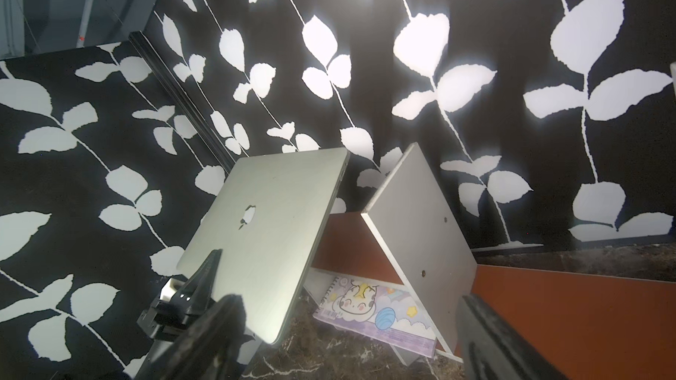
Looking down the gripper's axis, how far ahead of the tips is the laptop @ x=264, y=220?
202 millimeters

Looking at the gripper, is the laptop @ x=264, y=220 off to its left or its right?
Left

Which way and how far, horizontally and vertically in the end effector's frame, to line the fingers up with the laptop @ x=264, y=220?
112 millimeters left and 125 millimeters down

